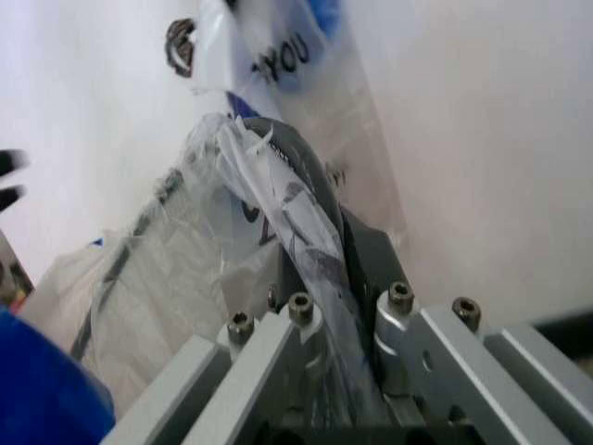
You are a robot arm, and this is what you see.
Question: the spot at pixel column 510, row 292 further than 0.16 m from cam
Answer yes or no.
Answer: Yes.

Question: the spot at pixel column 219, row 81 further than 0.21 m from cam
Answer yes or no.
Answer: Yes.

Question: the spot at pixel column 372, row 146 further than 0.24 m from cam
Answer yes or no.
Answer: Yes.

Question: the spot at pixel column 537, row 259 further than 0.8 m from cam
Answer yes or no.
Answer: No.

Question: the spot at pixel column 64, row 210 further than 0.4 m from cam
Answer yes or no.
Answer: Yes.

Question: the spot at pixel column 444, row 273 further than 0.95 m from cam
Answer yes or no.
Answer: No.

